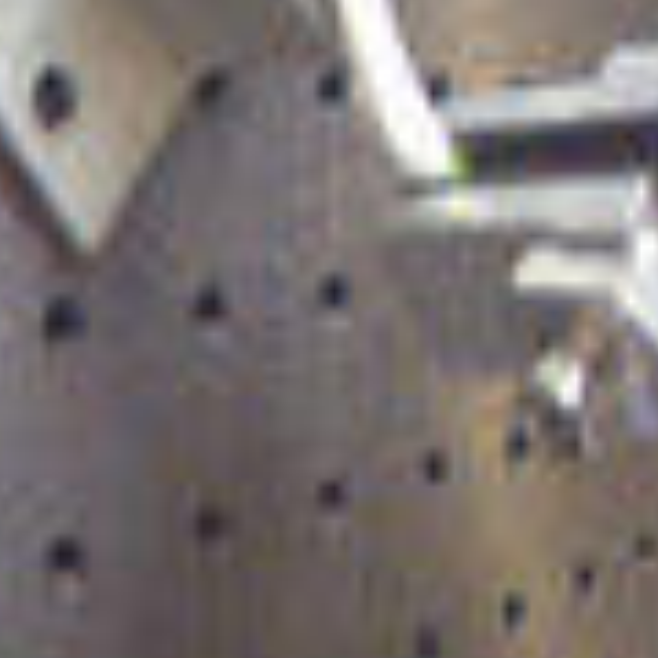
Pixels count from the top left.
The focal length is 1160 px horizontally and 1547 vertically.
Along the viewing direction, how far away is point (652, 652) (mm)? Leave out the unit.
Answer: 267
How far does the camera sit from point (16, 16) (mm)? Leave out the unit.
Answer: 140
point (148, 334) vs point (509, 641), which is further away
Answer: point (509, 641)
Depth reading at point (279, 488) (mm)? Leave out the unit.
Answer: 181
Could you estimate how far point (323, 378) is from the camera (mm)? Leave out the unit.
Answer: 186
Give the depth of point (345, 433) relative to the camera. I need it in mm. Leave out the unit.
Answer: 190
